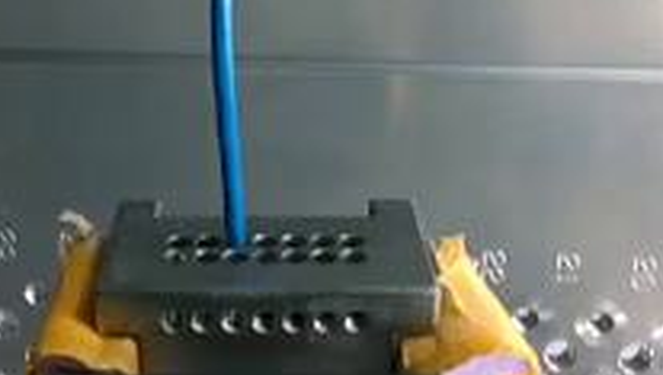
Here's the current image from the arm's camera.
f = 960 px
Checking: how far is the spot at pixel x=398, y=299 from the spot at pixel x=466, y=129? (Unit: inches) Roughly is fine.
My estimate is 6 inches.
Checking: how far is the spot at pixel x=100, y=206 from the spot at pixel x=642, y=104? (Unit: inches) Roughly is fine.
My estimate is 6 inches.
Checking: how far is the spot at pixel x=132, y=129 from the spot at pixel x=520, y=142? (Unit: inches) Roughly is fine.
My estimate is 4 inches.
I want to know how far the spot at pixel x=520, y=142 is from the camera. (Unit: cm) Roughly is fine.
Maybe 27 centimetres.
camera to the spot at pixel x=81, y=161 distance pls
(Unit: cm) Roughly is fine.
That's 27 centimetres.
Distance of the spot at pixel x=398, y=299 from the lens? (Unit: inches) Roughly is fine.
It's roughly 5 inches from the lens.
